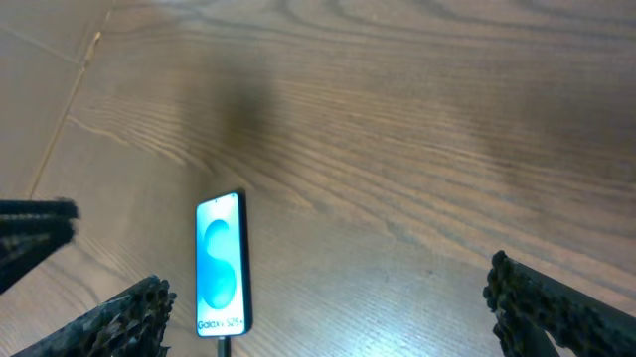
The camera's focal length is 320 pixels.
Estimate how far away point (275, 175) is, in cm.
37.3
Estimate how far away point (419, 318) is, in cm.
26.4
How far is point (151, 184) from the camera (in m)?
0.484
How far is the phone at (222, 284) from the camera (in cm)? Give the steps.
Physical size ≈ 15.5 cm
Edges: (217, 197), (225, 335)
Size in pixels = sqrt((225 - 217)^2 + (335 - 197)^2) = 138 px
Depth = focal length * physical size / size in pixels = 320 * 15.5 / 138 = 35.9 cm
